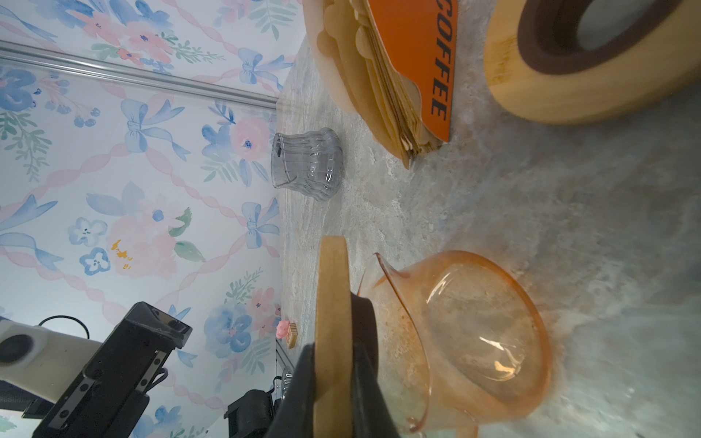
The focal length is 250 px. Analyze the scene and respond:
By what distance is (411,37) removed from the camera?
16.2 centimetres

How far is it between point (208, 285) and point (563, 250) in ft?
2.589

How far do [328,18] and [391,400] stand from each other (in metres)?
0.345

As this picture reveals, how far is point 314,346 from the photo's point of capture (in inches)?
3.52

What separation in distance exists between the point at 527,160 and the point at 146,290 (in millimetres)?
826

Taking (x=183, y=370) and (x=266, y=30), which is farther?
(x=183, y=370)

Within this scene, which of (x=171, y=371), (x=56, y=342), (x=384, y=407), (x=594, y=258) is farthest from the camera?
(x=171, y=371)

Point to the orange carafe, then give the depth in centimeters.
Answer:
[474,334], 18.4 centimeters

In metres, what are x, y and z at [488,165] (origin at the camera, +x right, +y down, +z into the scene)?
(0.112, -0.036, 0.176)

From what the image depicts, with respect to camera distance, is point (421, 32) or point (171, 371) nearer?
point (421, 32)

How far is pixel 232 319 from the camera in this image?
2.458ft

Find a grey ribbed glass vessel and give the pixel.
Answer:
(306,167)

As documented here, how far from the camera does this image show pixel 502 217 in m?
0.167

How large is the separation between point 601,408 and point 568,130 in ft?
0.445

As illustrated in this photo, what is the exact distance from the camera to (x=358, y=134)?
340 millimetres

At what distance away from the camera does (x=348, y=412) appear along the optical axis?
0.070 m

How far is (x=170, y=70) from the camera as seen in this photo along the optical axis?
0.698 meters

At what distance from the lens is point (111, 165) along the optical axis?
0.659 metres

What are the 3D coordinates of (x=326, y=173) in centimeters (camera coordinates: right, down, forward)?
(-0.9, -6.2, 35.9)
